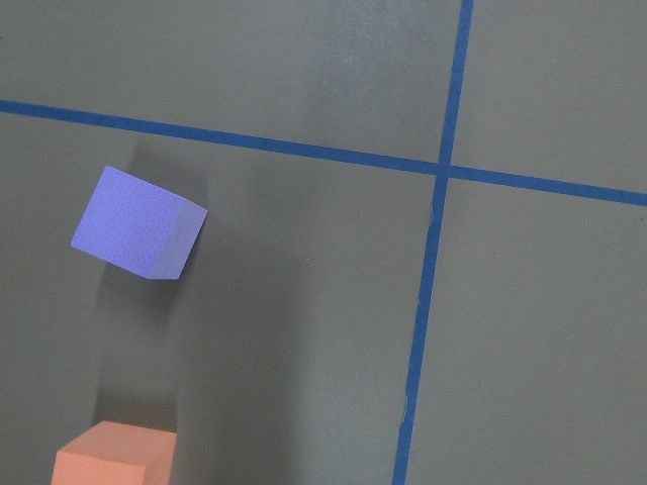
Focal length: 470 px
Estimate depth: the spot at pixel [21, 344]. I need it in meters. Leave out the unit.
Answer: 0.373
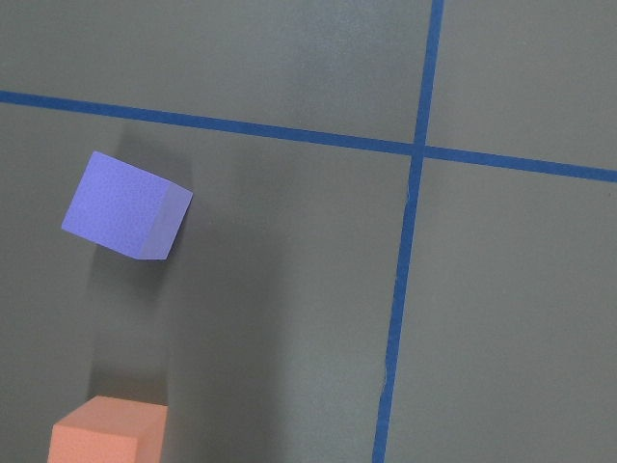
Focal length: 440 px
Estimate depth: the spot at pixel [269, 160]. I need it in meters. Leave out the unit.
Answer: 0.375
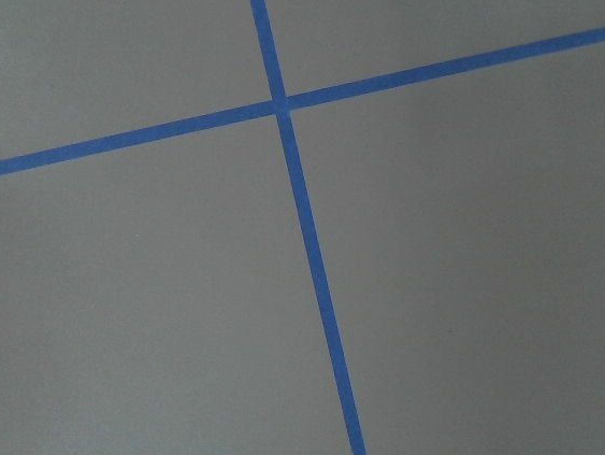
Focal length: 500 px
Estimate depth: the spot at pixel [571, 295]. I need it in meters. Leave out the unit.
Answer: 0.360
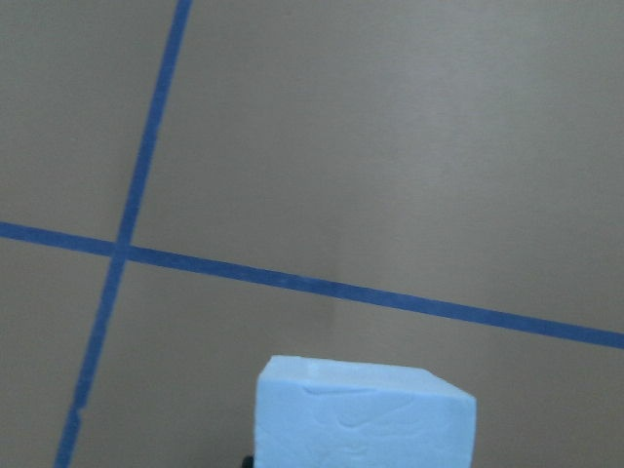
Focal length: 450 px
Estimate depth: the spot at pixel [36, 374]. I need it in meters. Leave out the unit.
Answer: 0.271
